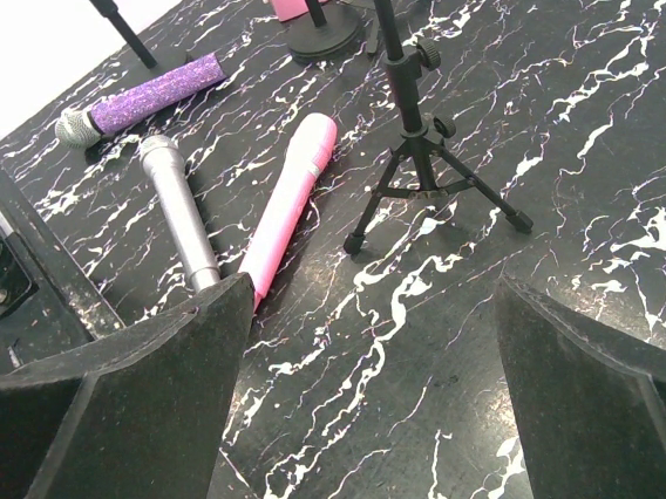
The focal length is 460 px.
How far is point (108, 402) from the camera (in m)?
0.070
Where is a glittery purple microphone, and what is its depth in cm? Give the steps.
Position in the image: (79, 129)
Endpoints: (58, 136), (223, 71)
Apparent size = sqrt((223 - 58)^2 + (136 - 71)^2) = 177 px
Real size ≈ 23.4 cm
Depth = focal length * real size / apparent size = 460 * 23.4 / 177 = 60.8 cm
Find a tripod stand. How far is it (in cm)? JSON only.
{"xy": [405, 65], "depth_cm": 30.3}
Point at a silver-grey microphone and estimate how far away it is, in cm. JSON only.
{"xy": [162, 162], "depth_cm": 51.5}
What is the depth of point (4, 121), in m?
0.740
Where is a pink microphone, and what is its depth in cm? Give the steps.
Position in the image: (311, 144)
Endpoints: (269, 202), (300, 216)
Apparent size = sqrt((300 - 269)^2 + (216 - 202)^2) = 34 px
Real size ≈ 3.3 cm
Depth = focal length * real size / apparent size = 460 * 3.3 / 34 = 44.6 cm
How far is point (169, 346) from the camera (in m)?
0.090
